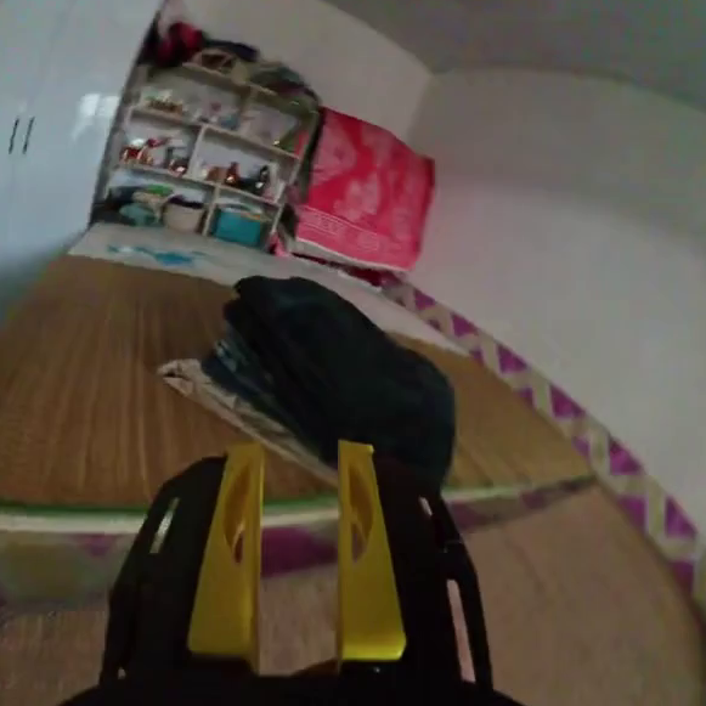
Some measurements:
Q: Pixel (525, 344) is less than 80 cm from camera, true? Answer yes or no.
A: No
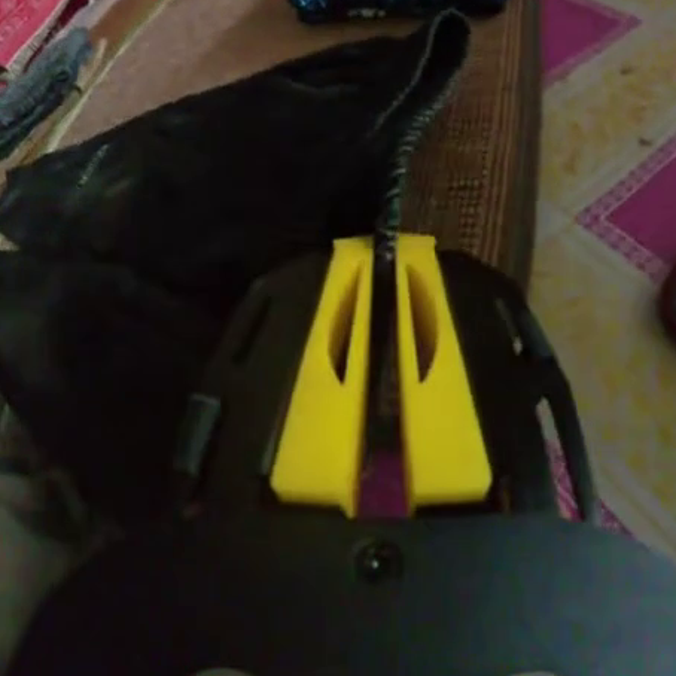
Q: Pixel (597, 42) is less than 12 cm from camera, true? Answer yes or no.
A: No
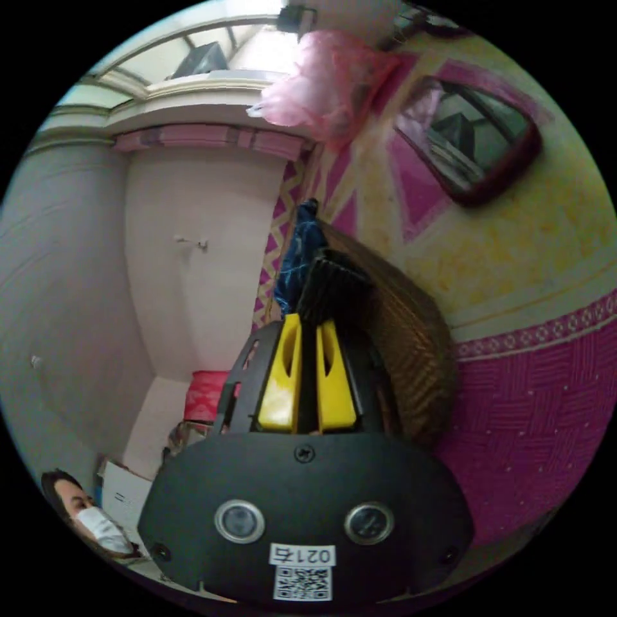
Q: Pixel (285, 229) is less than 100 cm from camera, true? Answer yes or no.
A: No
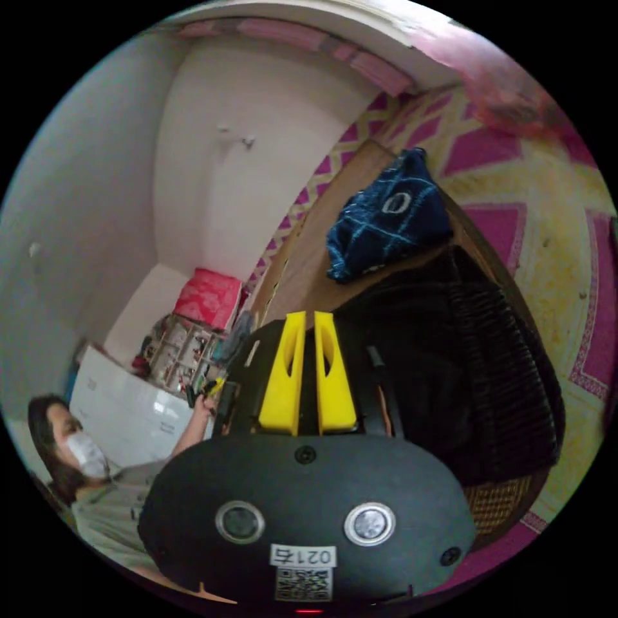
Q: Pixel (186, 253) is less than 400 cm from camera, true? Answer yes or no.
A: Yes
